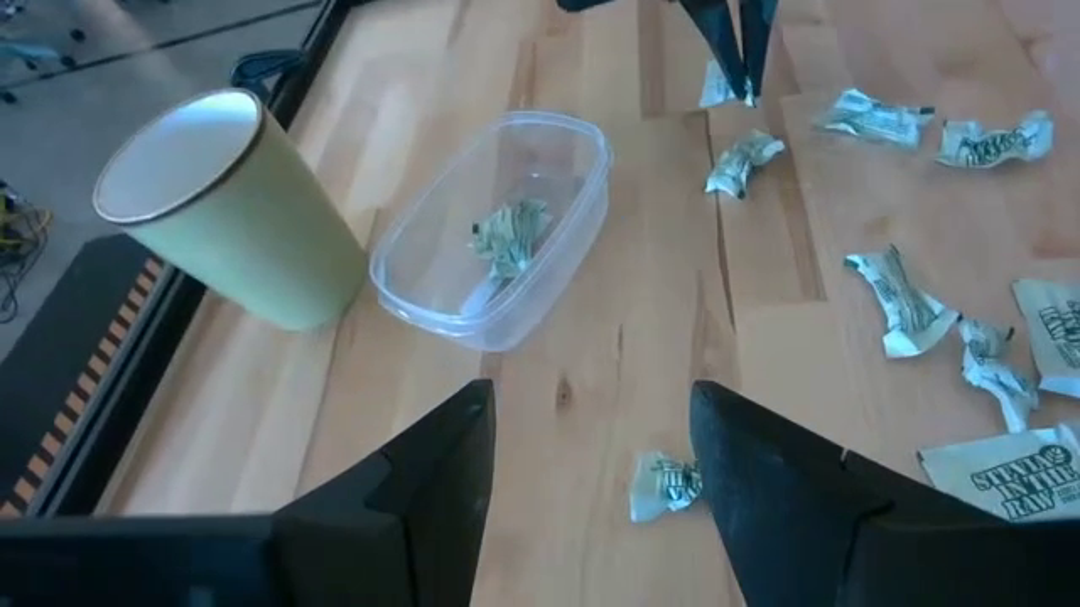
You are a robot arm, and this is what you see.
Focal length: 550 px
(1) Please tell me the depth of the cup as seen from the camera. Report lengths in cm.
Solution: 25.8
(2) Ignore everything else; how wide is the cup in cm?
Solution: 8.6
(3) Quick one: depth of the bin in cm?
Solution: 35.9
